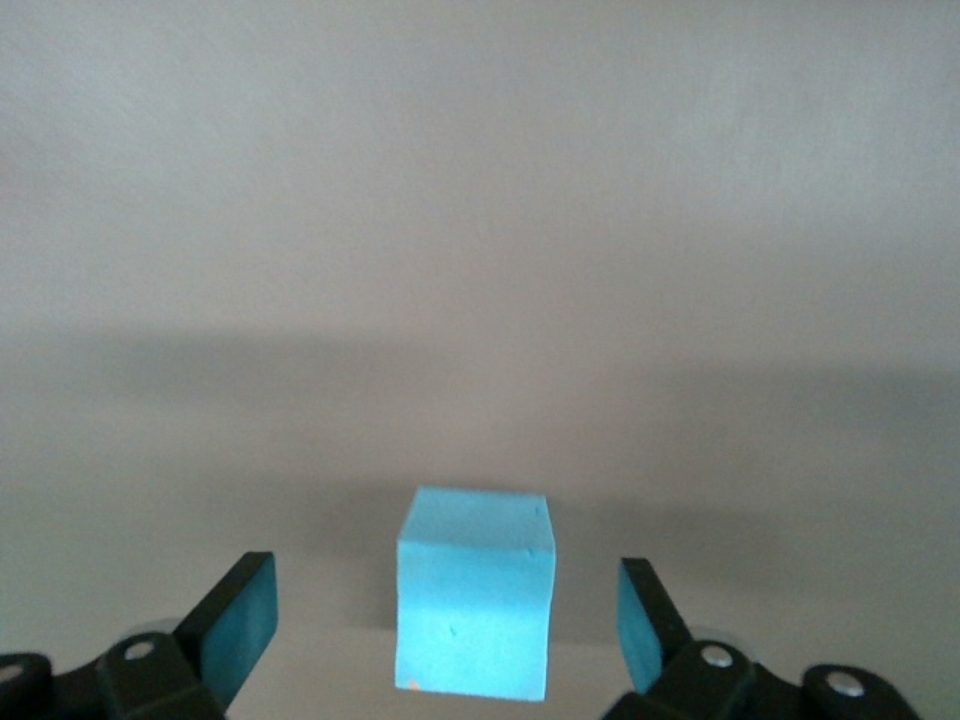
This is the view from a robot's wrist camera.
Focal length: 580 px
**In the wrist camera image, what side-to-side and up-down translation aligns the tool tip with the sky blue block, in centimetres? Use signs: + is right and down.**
(0.7, 2.3)

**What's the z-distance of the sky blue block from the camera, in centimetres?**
20.9

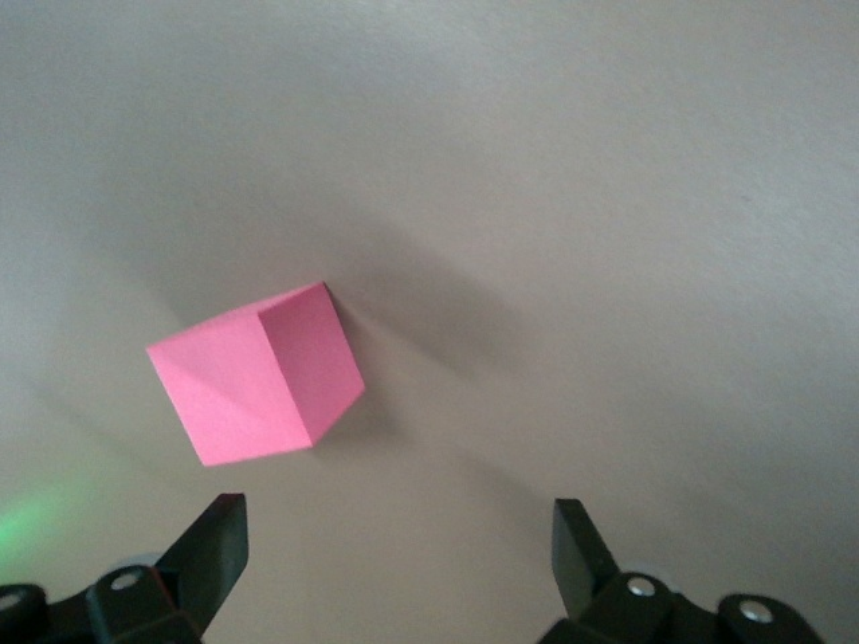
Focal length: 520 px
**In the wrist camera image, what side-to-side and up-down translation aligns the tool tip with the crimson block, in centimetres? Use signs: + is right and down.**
(-6.2, -3.8)

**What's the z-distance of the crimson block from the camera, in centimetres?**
21.2

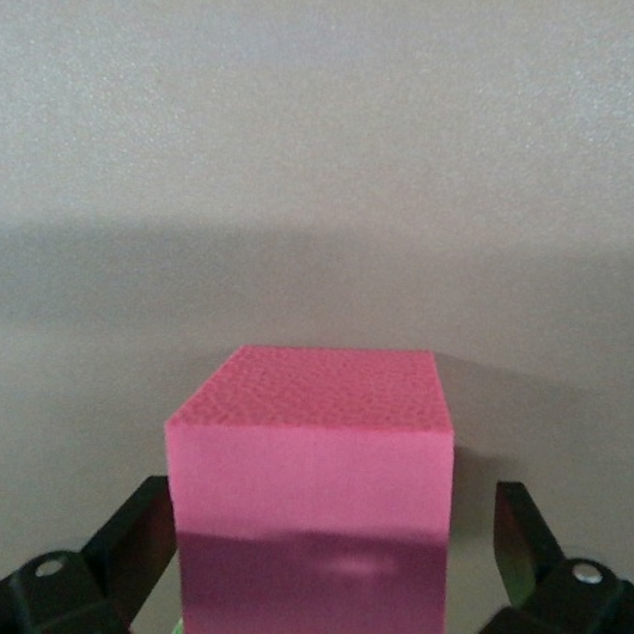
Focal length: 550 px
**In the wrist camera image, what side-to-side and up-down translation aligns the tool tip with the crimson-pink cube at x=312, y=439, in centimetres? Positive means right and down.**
(-0.1, -3.9)

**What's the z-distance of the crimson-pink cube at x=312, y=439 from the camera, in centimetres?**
11.0

